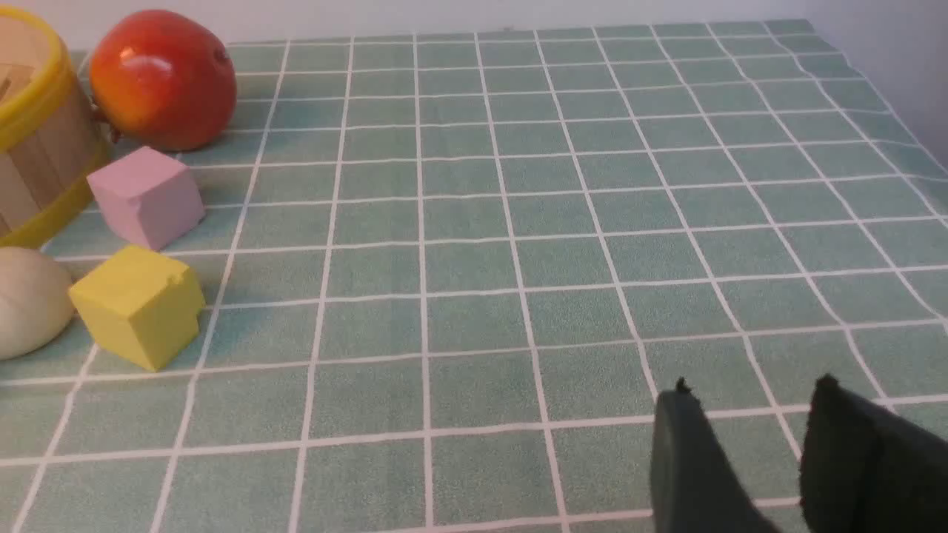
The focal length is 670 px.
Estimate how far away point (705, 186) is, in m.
0.394
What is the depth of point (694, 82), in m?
0.490
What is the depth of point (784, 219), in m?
0.371
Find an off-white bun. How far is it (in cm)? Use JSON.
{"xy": [26, 301], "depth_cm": 28.0}
